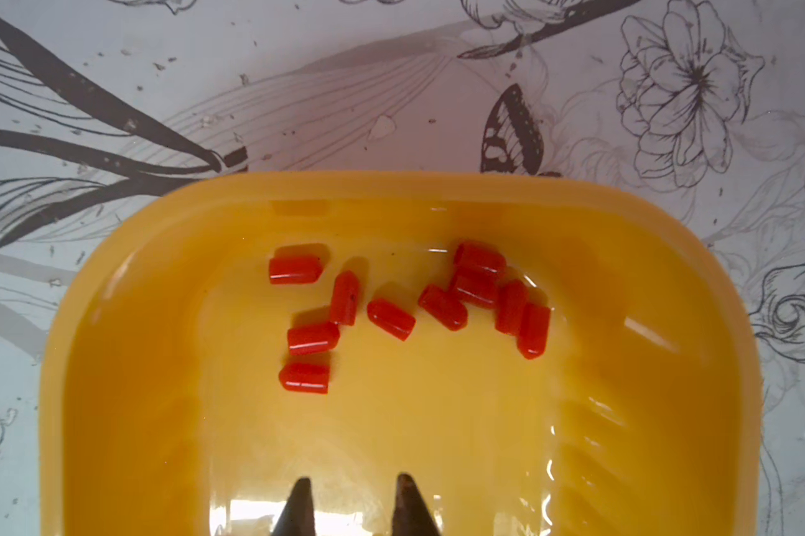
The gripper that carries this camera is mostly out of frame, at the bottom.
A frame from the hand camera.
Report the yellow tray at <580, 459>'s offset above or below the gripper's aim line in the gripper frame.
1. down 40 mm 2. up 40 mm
1
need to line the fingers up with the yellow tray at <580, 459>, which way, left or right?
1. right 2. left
1
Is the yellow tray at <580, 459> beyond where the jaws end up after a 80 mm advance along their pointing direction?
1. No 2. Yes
1
